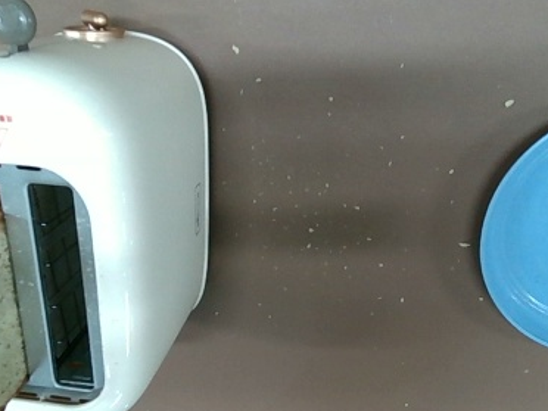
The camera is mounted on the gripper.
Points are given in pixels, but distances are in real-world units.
A straight line from the spot at pixel (348, 274) to the spot at pixel (187, 329) would be six inches long.
Looking through the camera, the spot at pixel (187, 329) is about twenty inches away.
From the camera's viewpoint, the closer of the spot at pixel (467, 232) and the spot at pixel (262, 363) is the spot at pixel (467, 232).
The spot at pixel (61, 336) is at a depth of fourteen inches.
The spot at pixel (262, 363) lies at a distance from the spot at pixel (239, 201) of about six inches.
The Euclidean distance from the spot at pixel (61, 336) to the spot at pixel (321, 373) measures nine inches.
In this image, the depth of the spot at pixel (321, 373) is roughly twenty inches.
